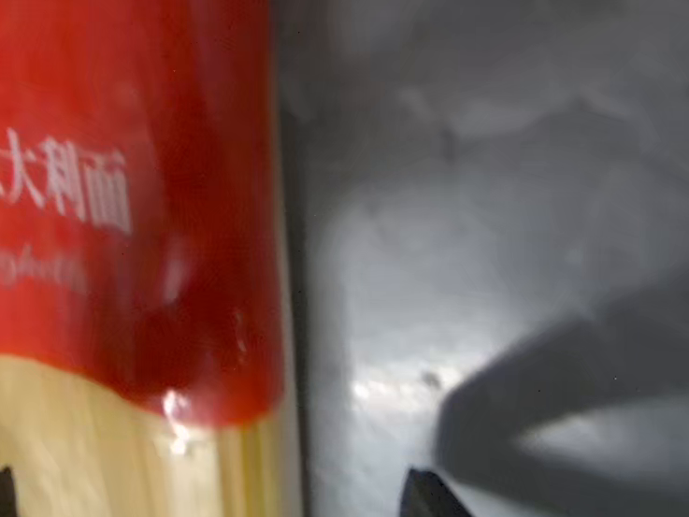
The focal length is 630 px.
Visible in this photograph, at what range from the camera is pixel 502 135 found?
0.09 m

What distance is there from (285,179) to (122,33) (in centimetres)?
3.7

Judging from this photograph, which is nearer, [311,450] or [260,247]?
[260,247]

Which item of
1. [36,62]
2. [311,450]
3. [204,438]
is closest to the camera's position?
[36,62]

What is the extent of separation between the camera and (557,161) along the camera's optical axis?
8.5 centimetres

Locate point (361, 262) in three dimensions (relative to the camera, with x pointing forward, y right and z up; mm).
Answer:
(103, 2, 0)

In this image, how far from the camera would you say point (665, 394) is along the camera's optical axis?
3.69 inches

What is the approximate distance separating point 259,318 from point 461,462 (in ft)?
0.13

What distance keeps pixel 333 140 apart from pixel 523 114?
2.6 cm

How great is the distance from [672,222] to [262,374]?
55mm

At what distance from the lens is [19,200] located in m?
0.09

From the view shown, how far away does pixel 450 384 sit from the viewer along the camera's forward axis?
106 mm

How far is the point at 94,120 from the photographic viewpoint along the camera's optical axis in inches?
3.12

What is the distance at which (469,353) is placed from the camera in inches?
4.03

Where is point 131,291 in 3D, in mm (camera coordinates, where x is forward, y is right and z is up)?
(91, -32, -5)

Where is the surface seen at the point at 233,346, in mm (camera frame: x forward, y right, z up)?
(93, -17, -12)

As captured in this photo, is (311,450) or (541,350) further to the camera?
(311,450)

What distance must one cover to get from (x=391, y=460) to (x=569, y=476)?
27 millimetres

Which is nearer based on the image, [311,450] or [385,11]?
[385,11]

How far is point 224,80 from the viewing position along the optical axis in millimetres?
77

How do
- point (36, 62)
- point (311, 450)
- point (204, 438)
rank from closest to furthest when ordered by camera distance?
point (36, 62), point (204, 438), point (311, 450)

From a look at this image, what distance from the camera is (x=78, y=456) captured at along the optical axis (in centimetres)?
11.4
